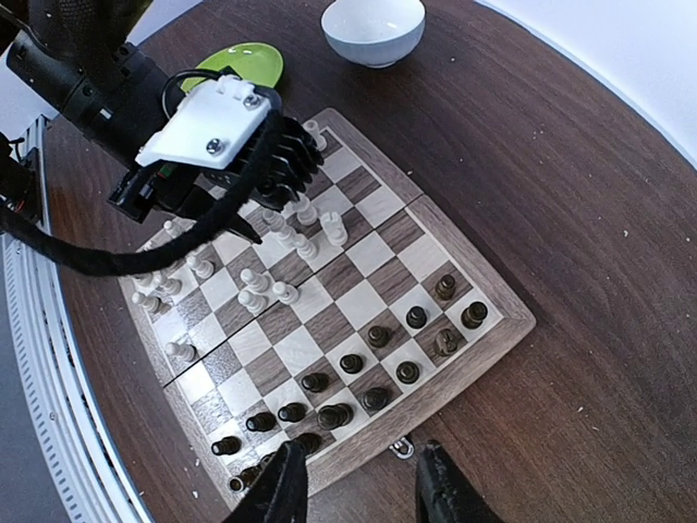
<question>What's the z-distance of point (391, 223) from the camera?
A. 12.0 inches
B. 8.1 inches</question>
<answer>A</answer>
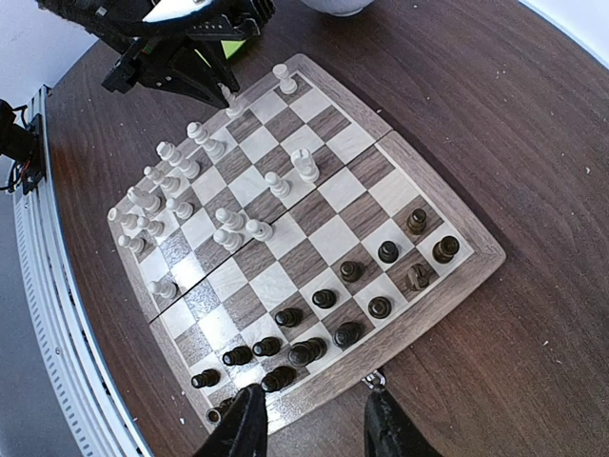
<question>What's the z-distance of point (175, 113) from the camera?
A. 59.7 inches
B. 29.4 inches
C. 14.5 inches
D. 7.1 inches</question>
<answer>C</answer>
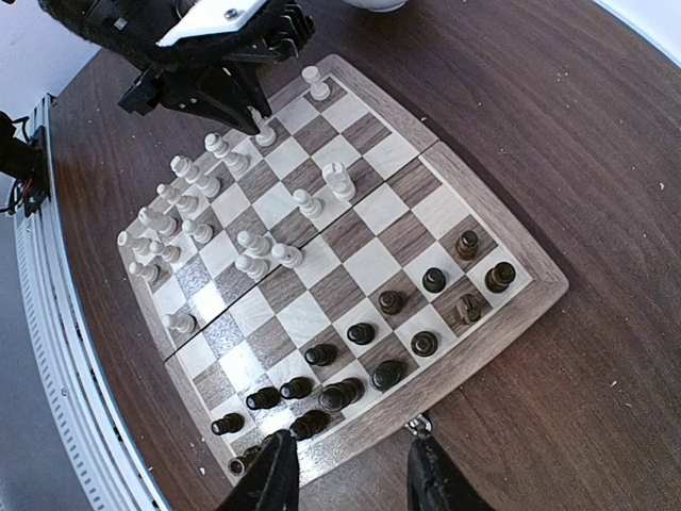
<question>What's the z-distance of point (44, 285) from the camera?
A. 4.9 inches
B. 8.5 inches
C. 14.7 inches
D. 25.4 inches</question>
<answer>C</answer>
